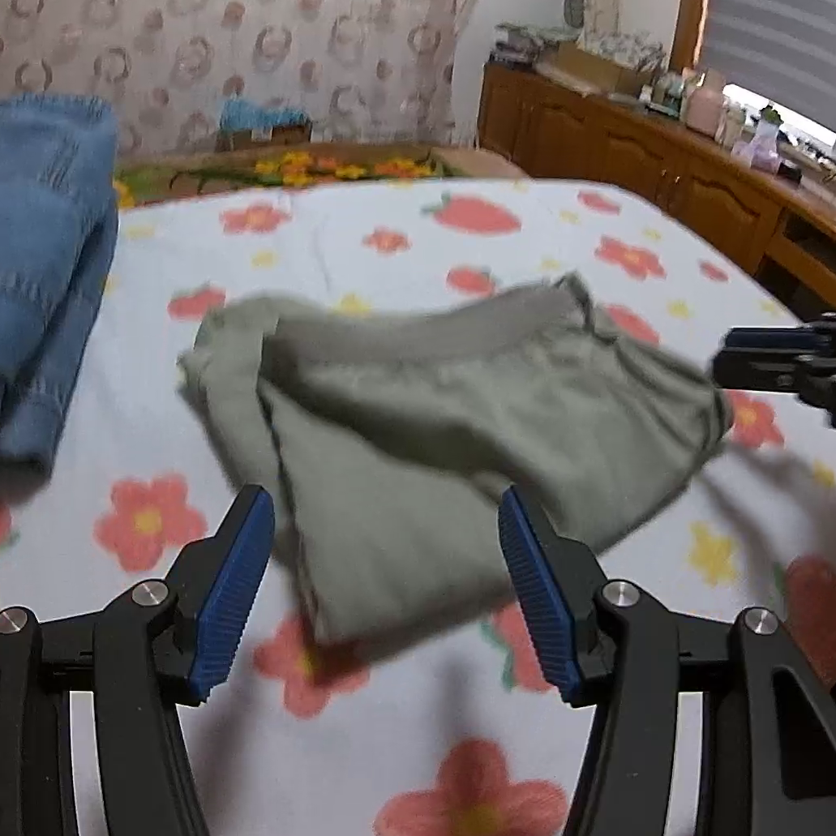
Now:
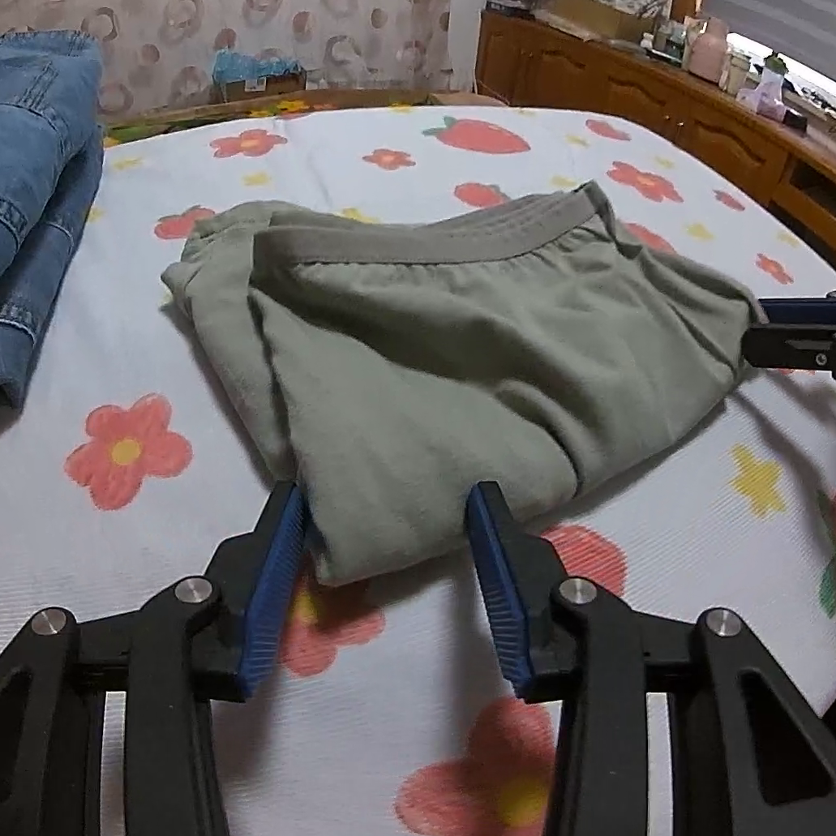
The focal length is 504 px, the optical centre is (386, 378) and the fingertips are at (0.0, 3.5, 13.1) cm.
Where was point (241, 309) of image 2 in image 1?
[251, 399]
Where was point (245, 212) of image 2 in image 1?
[253, 306]
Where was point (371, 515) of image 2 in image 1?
[361, 586]
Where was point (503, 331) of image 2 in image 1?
[481, 431]
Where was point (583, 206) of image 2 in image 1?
[564, 300]
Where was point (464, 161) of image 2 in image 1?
[458, 243]
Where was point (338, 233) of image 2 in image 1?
[338, 337]
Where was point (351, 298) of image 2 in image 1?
[348, 401]
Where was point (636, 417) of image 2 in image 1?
[595, 506]
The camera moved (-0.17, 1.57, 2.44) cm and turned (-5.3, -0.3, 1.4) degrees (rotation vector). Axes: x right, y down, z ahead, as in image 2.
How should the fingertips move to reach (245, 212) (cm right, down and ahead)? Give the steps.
Match in image 1: (253, 306)
Lens distortion: too large to triangulate
Depth ≈ 21.0 cm
Right of the camera ≈ -6.3 cm
Down from the camera ≈ -7.4 cm
Offset = (right, down, depth) - fingertips = (-6.3, -7.4, 21.0) - (0.0, 3.5, 13.1) = (-6.3, -10.9, 7.9) cm
Between the fingers? no
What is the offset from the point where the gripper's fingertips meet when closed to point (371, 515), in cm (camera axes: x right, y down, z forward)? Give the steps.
Match in image 1: (361, 586)
Lens distortion: too large to triangulate
Depth ≈ 11.7 cm
Right of the camera = (x - centre x) × depth / focal length = (371 - 386) × 11.7 / 504 = -0.3 cm
Down from the camera = (y - centre y) × depth / focal length = (515 - 378) × 11.7 / 504 = 3.2 cm
Offset = (right, down, depth) - fingertips = (-0.3, 3.2, 11.7) - (0.0, 3.5, 13.1) = (-0.3, -0.3, -1.4) cm
Between the fingers? yes
